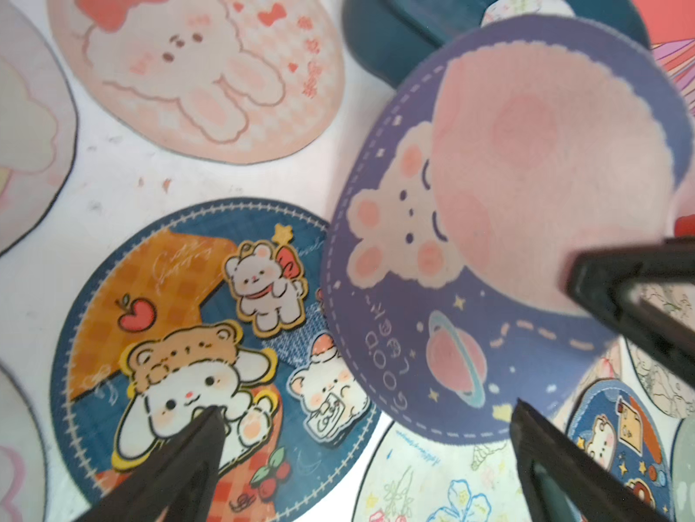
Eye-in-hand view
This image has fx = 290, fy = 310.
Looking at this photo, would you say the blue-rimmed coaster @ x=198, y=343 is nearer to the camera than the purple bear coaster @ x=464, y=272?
No
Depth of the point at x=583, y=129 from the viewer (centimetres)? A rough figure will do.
10 cm or so.
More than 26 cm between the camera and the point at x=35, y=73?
No
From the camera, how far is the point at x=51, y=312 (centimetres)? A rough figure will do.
About 15 cm.
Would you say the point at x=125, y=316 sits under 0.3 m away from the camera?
Yes
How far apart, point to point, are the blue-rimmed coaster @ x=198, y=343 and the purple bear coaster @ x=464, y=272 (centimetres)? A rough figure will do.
Somewhere around 15 cm.
